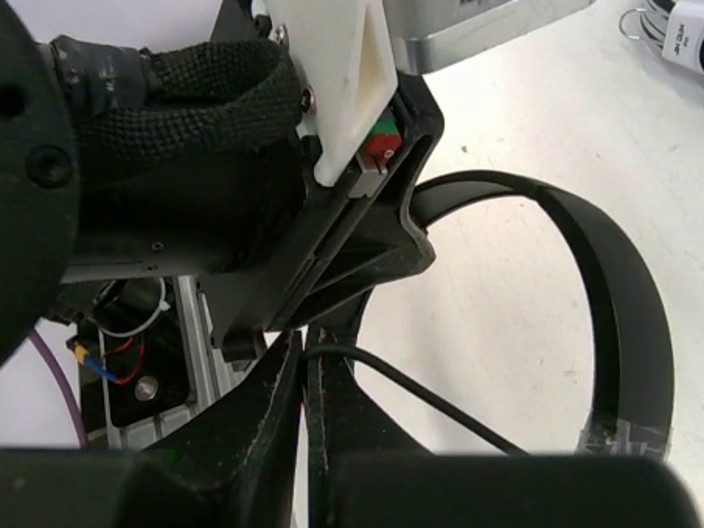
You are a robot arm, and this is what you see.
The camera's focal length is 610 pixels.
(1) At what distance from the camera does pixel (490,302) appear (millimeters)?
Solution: Roughly 437mm from the viewpoint.
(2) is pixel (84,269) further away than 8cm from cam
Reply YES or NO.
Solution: YES
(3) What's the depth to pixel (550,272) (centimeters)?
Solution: It's 43.6cm away.
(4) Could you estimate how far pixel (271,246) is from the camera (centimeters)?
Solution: I'd estimate 15.3cm.
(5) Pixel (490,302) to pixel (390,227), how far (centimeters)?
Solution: 24.8cm or so.
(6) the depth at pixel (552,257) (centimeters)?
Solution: Its depth is about 44.0cm.
